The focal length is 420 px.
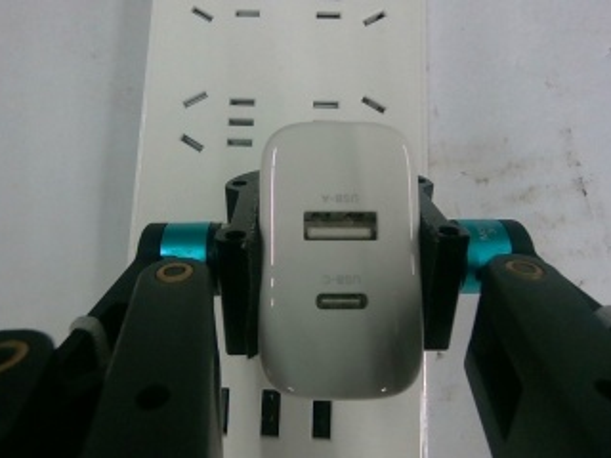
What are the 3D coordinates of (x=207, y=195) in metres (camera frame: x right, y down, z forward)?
(-0.029, -0.010, 0.120)

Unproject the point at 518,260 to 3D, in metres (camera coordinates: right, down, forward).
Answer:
(0.040, 0.006, 0.079)

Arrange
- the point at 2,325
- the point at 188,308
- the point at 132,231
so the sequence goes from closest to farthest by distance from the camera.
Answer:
the point at 188,308
the point at 132,231
the point at 2,325

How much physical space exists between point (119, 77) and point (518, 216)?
0.517 ft

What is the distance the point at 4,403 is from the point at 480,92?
6.52 inches

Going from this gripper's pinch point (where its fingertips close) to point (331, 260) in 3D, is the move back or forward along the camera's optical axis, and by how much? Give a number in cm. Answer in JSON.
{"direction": "back", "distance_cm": 2.9}

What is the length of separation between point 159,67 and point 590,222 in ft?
0.515

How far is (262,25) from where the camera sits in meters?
0.128

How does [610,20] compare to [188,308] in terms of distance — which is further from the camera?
[610,20]

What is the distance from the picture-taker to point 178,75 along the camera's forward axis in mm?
125

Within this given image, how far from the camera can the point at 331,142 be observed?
0.090m

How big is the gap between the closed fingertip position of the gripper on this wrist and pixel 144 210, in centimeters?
5.4

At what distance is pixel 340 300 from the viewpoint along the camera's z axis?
0.082 meters

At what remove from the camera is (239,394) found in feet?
0.370

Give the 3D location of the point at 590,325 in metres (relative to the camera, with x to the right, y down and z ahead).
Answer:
(0.042, 0.014, 0.062)

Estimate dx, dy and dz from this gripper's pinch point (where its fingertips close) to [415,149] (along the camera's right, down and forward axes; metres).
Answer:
(0.027, -0.030, 0.011)

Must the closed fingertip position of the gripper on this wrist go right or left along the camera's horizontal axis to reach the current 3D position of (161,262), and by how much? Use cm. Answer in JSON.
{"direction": "left", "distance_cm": 3.3}

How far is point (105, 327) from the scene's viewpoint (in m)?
0.071

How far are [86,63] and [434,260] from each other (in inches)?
5.91

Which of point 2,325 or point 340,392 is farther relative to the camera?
point 2,325

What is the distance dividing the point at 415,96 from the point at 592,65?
0.283ft

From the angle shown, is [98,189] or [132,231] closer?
[132,231]

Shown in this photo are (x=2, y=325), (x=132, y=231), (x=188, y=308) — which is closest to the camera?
(x=188, y=308)

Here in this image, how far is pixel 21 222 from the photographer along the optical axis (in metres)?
0.148

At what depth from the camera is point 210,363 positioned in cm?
5.6

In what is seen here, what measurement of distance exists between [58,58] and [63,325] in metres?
0.102

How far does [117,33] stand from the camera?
0.520 ft
